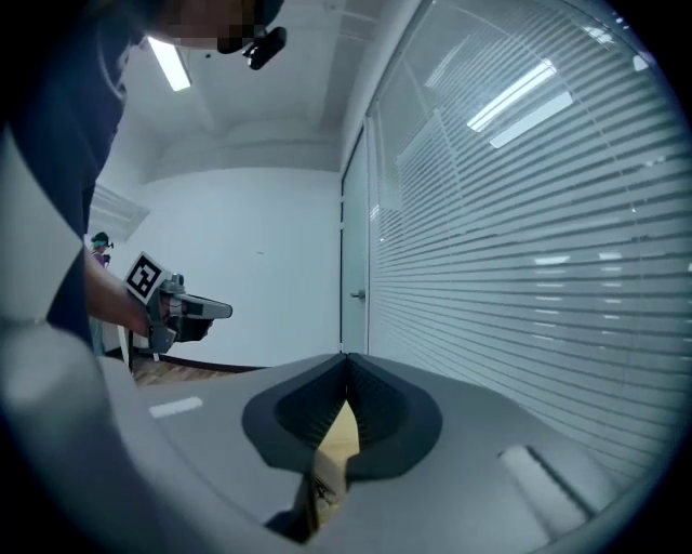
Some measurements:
Question: distance between pixel (480,306) and pixel (462,251)? Give it in cm. Tell me briefly.
Answer: Pixel (480,306) and pixel (462,251) sit about 14 cm from each other.

Question: i need the depth for pixel (282,222)
Give it in cm. Tell me briefly.
Answer: The range from the camera to pixel (282,222) is 171 cm.

Question: am i right that pixel (479,189) is further from camera than pixel (348,260)
Answer: no

Question: For this image, determine the depth of pixel (462,251). Give it in cm. Tell me briefly.
Answer: Pixel (462,251) is at a depth of 35 cm.

Question: Estimate depth: pixel (211,364). Give it in cm. Tell me briefly.
Answer: By my estimate, pixel (211,364) is 145 cm from the camera.

Question: Estimate depth: pixel (480,306). Give it in cm. Tell me briefly.
Answer: Measured from the camera, pixel (480,306) is 29 cm away.

Question: What's the distance to pixel (222,267) from the camera position? Give it in cm. Tell me briefly.
Answer: The range from the camera to pixel (222,267) is 158 cm.

Question: For the log: distance between pixel (211,364) and pixel (348,260)? Give it in cm. Tell me briefly.
Answer: The distance of pixel (211,364) from pixel (348,260) is about 201 cm.

